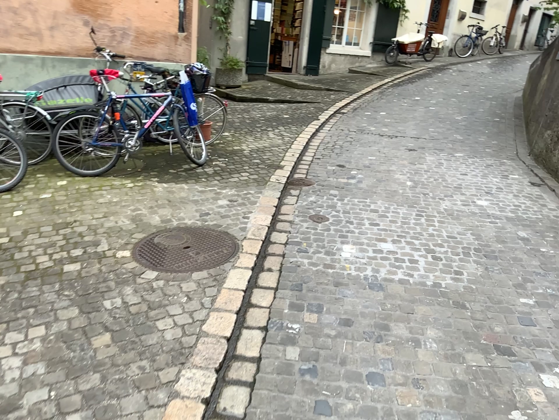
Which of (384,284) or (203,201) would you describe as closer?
(384,284)

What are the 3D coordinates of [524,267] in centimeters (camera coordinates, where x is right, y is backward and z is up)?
(178, -333, -40)

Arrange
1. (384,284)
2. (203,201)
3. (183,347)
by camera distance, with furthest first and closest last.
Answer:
(203,201)
(384,284)
(183,347)

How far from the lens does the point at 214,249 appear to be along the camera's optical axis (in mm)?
3256

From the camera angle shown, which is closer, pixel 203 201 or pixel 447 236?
pixel 447 236

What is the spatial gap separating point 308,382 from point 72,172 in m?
3.60

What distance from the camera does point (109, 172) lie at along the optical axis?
4.78 meters

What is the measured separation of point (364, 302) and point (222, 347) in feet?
3.14

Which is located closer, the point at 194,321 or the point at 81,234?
the point at 194,321

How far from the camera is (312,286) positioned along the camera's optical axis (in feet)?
9.64

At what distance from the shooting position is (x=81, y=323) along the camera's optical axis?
95.9 inches

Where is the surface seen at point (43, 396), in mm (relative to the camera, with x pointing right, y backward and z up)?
(-974, -1960, -780)

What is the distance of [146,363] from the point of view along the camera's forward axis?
2148 mm

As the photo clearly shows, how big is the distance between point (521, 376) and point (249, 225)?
6.91 ft

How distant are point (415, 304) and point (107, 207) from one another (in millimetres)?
2591

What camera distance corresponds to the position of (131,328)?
240cm

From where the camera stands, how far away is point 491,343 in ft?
8.13

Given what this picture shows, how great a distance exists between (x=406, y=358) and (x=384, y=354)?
107 millimetres

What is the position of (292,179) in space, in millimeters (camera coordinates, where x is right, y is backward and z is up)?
(185, -4875, 323)

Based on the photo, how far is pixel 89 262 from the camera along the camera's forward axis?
10.00 ft

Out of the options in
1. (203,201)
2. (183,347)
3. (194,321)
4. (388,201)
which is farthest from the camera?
(388,201)

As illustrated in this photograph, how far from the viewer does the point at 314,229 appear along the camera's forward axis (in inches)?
148

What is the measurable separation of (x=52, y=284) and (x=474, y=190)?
4049mm
